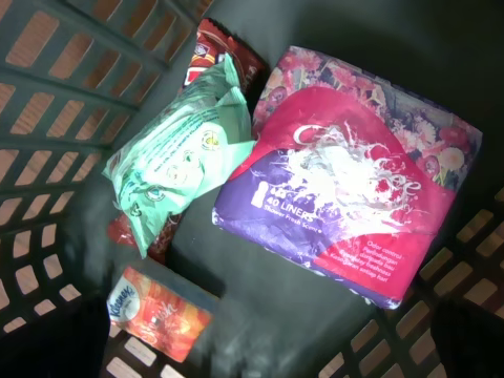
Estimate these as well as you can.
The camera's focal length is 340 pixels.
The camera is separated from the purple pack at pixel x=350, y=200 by 7.8 inches.
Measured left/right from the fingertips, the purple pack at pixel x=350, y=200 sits 1.9 inches to the right.
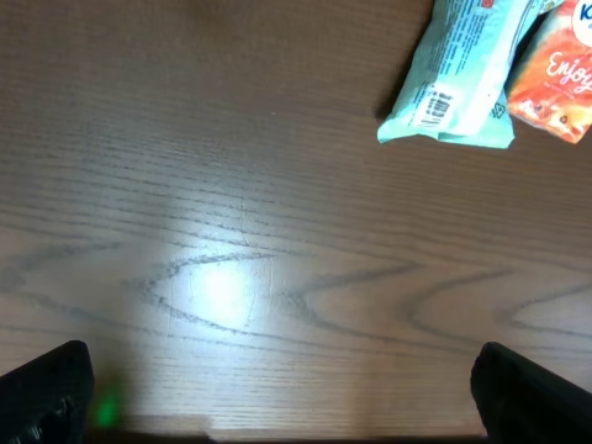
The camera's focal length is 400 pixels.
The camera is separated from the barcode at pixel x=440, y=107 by 8.9 inches.
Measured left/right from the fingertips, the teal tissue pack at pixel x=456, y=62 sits 3.8 inches to the right.
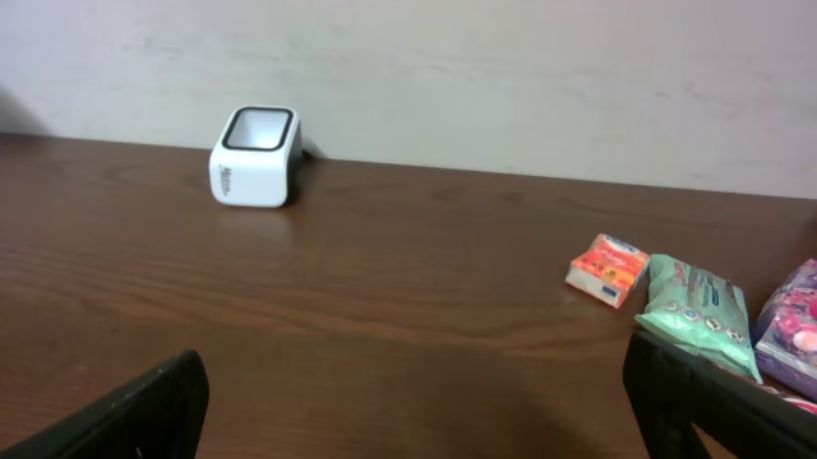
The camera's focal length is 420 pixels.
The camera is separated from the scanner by 17.7 inches.
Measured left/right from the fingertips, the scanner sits 6.5 inches to the left.
